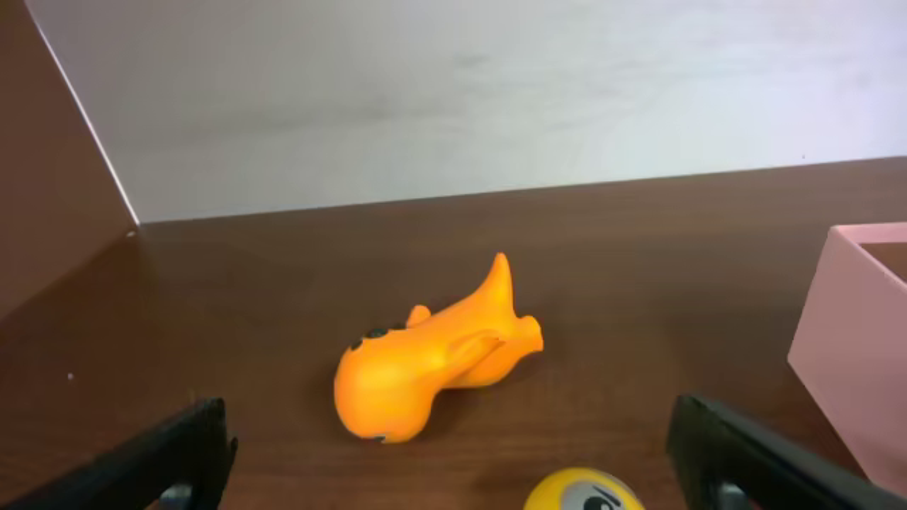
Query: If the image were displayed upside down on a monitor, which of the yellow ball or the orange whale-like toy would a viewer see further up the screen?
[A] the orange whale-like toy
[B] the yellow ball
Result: [B] the yellow ball
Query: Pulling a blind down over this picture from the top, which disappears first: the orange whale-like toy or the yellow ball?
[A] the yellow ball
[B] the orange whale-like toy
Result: [B] the orange whale-like toy
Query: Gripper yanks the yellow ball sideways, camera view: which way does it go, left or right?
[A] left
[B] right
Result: [A] left
